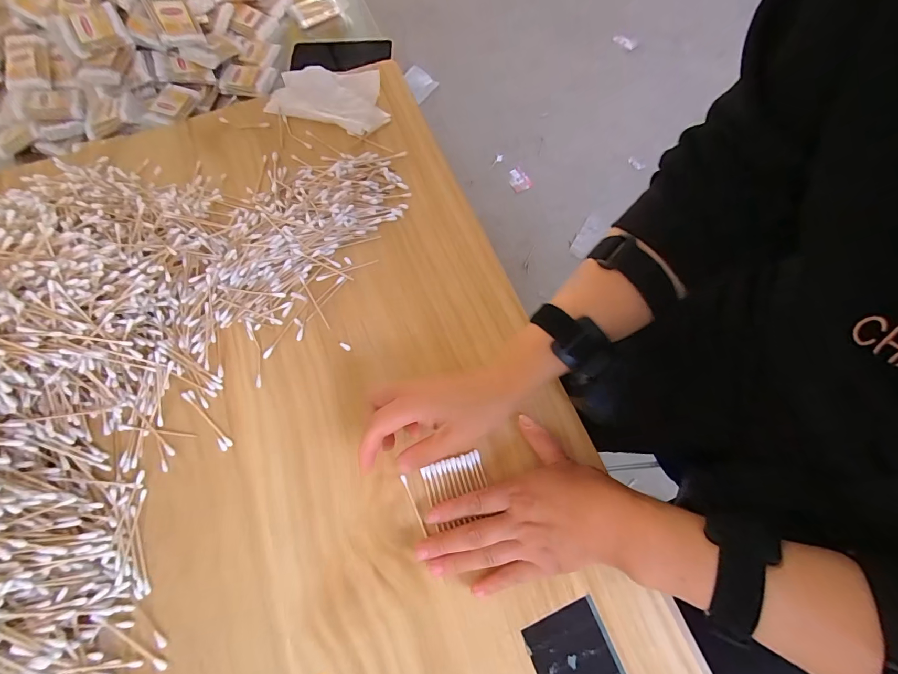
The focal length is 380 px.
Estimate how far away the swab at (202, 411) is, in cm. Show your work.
Edge pixels: (187, 390), (229, 448)
Real size ≈ 6.7 cm
Apparent size = √((229 - 187)² + (448 - 390)²) = 72 px
Distance from the camera = focal length × real size / apparent size = 380 × 6.7 / 72 = 35.4 cm
